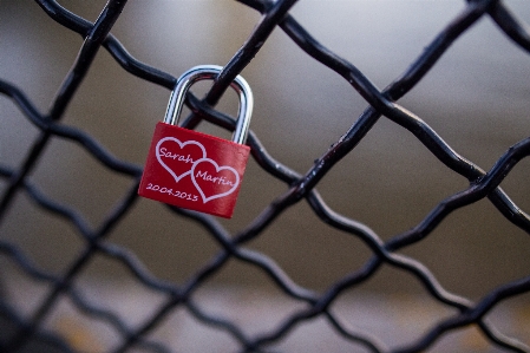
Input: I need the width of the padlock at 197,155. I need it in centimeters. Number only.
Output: 4.4
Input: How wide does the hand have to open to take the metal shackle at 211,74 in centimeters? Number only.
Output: 3.7
